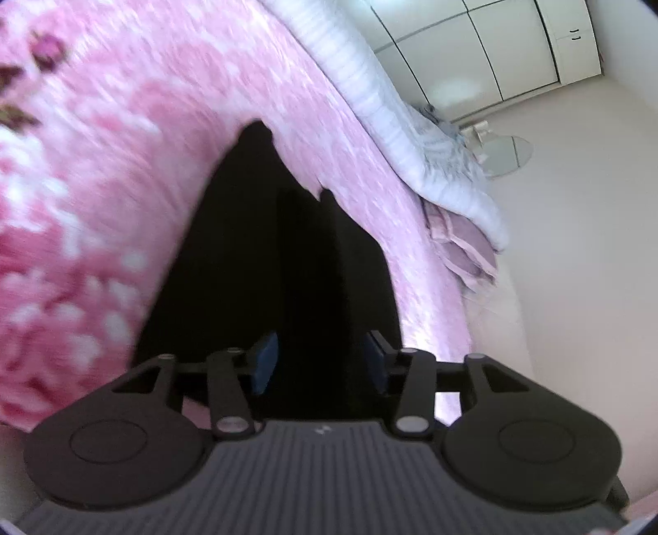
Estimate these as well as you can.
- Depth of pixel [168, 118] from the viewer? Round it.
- 21 cm
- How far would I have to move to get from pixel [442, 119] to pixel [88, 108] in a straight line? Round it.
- 215 cm
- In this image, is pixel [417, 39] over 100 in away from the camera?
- No
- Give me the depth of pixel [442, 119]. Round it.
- 184 cm
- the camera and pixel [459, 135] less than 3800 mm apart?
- Yes
